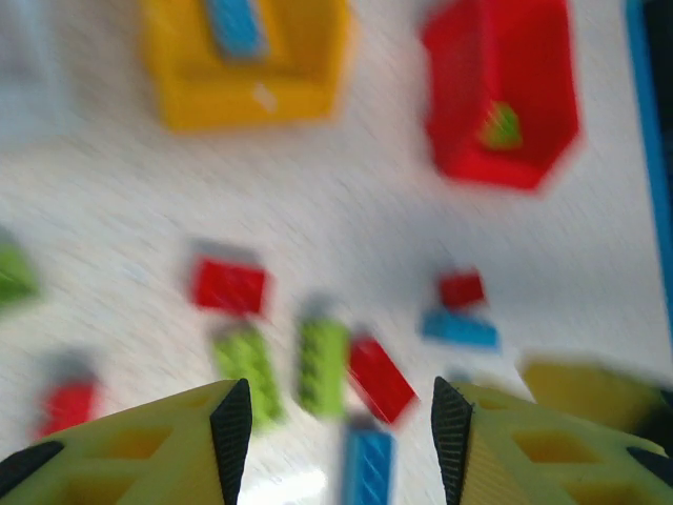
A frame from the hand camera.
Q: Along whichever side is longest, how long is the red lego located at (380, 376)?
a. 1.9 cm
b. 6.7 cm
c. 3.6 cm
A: b.
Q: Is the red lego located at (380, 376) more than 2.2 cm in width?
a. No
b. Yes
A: b.
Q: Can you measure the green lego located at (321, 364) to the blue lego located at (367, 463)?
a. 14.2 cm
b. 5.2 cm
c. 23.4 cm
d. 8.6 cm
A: d.
